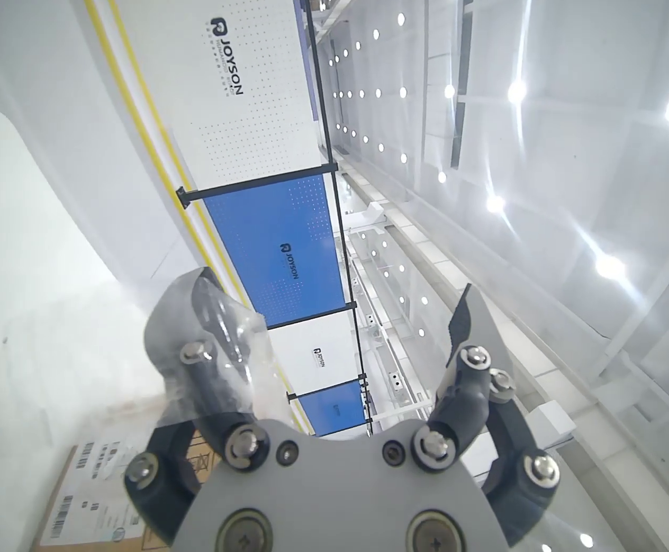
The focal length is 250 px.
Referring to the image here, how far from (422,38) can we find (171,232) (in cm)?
718.1

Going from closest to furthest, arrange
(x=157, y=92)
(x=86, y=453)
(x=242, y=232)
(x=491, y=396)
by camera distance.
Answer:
1. (x=491, y=396)
2. (x=86, y=453)
3. (x=157, y=92)
4. (x=242, y=232)

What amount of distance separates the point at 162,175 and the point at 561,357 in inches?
262.61

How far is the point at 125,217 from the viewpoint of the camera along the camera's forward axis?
4.102ft

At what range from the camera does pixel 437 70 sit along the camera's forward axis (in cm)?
553.2

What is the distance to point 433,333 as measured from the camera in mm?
6639

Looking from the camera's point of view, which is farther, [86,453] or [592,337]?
[592,337]

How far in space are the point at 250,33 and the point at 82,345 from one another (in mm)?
1946

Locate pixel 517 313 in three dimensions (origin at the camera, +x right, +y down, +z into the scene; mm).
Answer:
(4061, 826, 5394)

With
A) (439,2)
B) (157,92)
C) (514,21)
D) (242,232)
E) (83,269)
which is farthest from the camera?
(439,2)

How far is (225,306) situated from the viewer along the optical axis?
0.325 feet

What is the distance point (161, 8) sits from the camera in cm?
131.9

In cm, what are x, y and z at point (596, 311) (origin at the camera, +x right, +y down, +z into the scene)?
(457.3, 63.5, 401.6)

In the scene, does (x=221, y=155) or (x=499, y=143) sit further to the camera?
(x=499, y=143)

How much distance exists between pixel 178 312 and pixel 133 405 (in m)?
0.275

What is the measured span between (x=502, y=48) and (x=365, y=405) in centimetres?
674.8

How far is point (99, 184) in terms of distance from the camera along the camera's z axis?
111.8 cm

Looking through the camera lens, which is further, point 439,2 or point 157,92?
point 439,2

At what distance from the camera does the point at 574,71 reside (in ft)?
11.089

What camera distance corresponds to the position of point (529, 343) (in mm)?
4949

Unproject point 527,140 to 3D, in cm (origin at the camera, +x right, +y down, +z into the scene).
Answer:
(363.8, -256.6, 447.7)

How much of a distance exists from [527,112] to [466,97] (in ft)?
4.709

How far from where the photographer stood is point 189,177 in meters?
1.868
